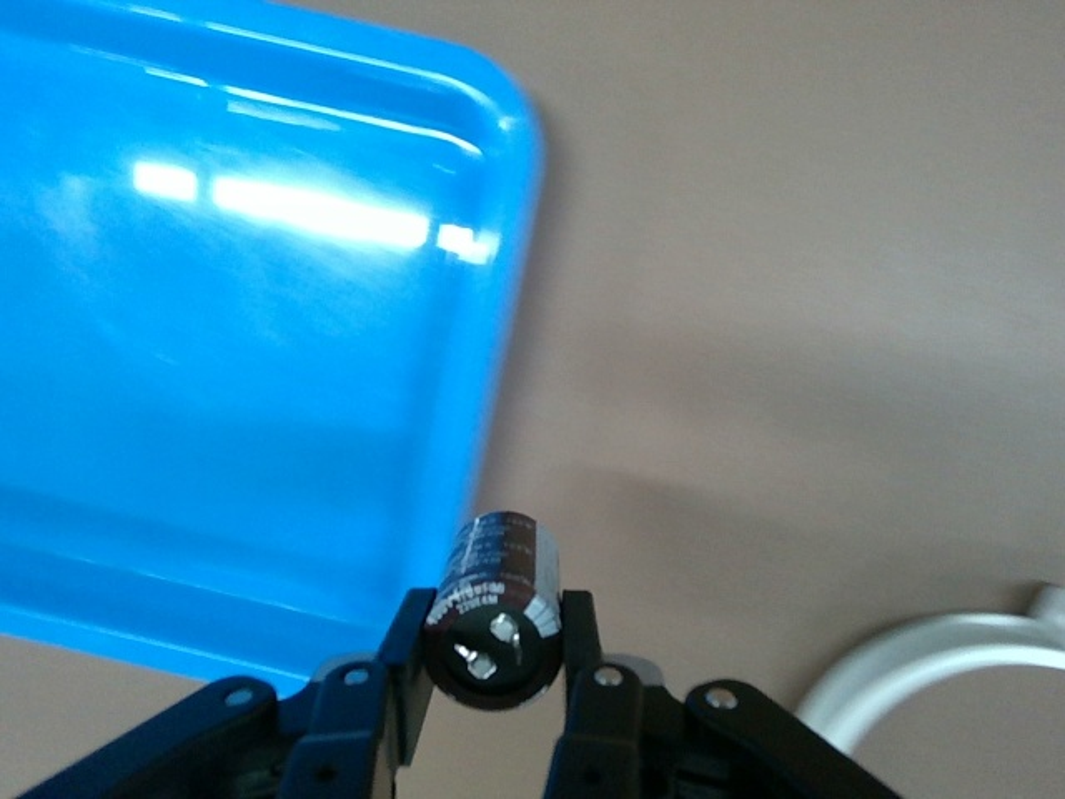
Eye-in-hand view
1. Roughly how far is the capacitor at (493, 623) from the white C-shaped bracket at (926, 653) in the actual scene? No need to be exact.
About 0.22 m.
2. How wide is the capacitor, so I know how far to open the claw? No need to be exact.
About 0.03 m.
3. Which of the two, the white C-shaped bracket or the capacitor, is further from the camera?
The white C-shaped bracket.
